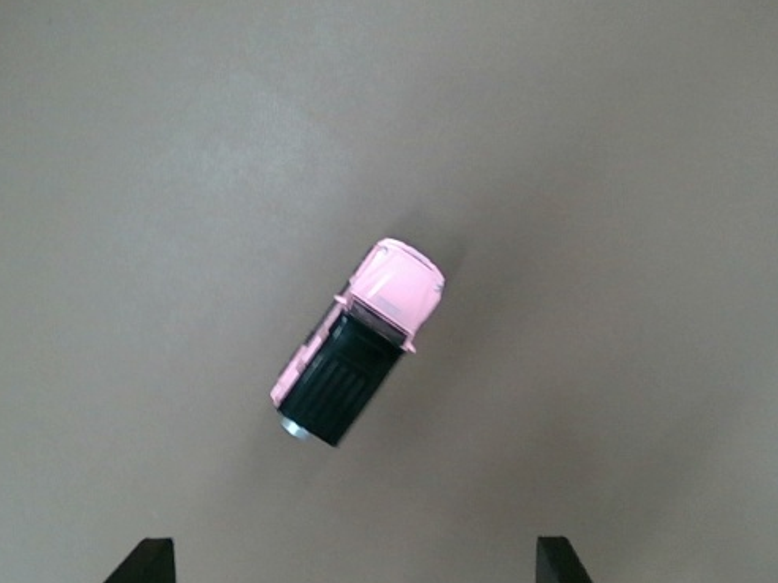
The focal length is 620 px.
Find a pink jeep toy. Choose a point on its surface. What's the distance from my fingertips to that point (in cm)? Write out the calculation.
Where the fingertips would meet: pixel (357, 548), depth ~ 16.4 cm
Pink jeep toy: pixel (370, 324), depth ~ 35.1 cm
Forward = object depth - fingertip depth = 35.1 - 16.4 = 18.7 cm
Right of the fingertips ~ -0.4 cm
Down from the fingertips ~ -5.8 cm
Total distance = sqrt(forward**2 + right**2 + down**2) = sqrt(18.7**2 + (-0.4)**2 + (-5.8)**2) = 19.6 cm
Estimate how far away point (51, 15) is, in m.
0.346
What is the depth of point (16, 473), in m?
0.387
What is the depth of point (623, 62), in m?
0.386
